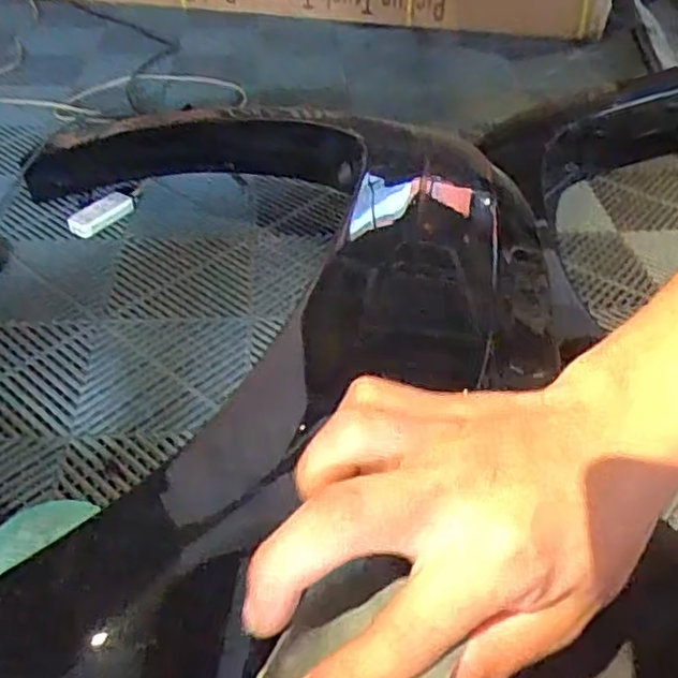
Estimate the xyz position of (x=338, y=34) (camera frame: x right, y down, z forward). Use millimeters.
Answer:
(-1, -760, 1734)

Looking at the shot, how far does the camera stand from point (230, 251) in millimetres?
1043

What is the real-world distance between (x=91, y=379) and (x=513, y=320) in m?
0.571

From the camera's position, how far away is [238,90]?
1439 millimetres

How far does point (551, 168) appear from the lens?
1.170 metres

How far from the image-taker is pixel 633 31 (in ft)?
6.321

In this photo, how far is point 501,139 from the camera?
121.9 cm

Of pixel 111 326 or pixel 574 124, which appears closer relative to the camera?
pixel 111 326

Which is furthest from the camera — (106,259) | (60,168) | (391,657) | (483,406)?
(60,168)

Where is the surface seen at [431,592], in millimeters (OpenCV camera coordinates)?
(29, 79, 216)

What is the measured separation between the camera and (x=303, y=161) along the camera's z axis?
113.9cm

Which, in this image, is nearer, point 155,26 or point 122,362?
point 122,362

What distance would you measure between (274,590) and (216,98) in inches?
55.41

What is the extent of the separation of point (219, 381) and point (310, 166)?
45.6cm

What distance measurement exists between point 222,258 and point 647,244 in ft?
2.154

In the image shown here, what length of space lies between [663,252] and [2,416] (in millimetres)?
949

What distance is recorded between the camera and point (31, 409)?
805 mm

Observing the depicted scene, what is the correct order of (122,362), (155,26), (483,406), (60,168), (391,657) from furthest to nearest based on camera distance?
(155,26) > (60,168) > (122,362) > (483,406) > (391,657)

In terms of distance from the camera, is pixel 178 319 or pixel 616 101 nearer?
pixel 178 319

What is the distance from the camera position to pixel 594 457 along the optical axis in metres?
0.241

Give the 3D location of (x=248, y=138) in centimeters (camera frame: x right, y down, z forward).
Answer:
(-14.6, -32.3, 111.9)

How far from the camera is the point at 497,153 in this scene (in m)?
1.247

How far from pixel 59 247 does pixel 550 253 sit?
2.397ft
